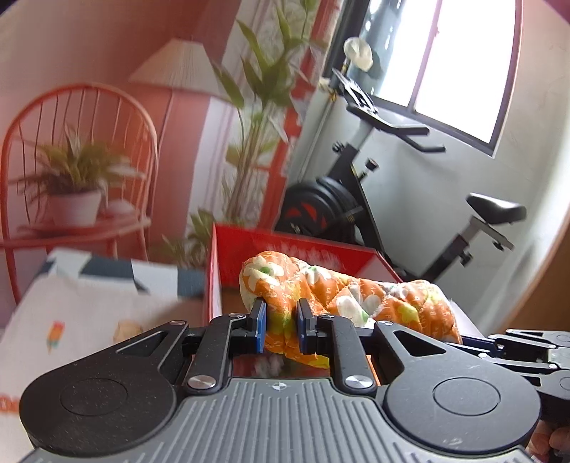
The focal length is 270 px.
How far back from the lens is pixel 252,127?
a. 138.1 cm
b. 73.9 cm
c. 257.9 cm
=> b.
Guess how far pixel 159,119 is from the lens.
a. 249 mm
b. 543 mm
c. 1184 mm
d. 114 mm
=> b.
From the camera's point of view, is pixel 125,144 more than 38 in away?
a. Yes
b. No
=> b.
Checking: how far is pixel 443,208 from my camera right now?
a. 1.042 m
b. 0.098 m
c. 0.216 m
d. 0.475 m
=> a.
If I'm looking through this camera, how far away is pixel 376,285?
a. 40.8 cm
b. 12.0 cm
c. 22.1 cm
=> c.
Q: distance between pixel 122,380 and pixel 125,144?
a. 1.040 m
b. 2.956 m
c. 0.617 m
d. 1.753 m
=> c.
